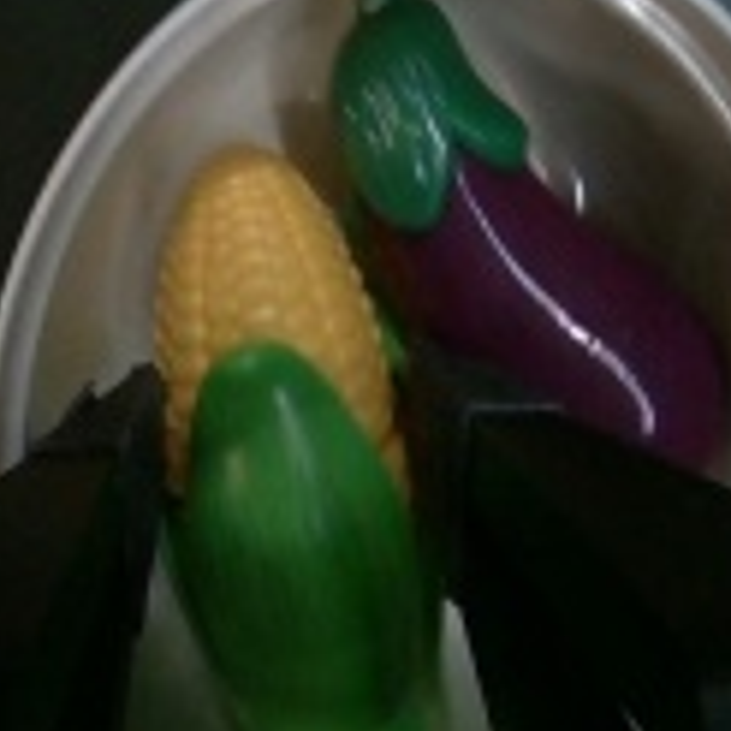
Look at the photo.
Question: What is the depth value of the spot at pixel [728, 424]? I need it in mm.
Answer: 149 mm

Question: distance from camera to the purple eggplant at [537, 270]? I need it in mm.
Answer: 138 mm

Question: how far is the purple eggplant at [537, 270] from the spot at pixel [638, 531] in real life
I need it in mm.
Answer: 50 mm

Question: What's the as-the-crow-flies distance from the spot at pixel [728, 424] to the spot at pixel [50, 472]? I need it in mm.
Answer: 101 mm

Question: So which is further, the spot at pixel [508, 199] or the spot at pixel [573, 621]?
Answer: the spot at pixel [508, 199]

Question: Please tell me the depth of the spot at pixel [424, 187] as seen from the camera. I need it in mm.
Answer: 135 mm

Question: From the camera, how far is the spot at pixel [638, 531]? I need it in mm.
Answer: 94 mm

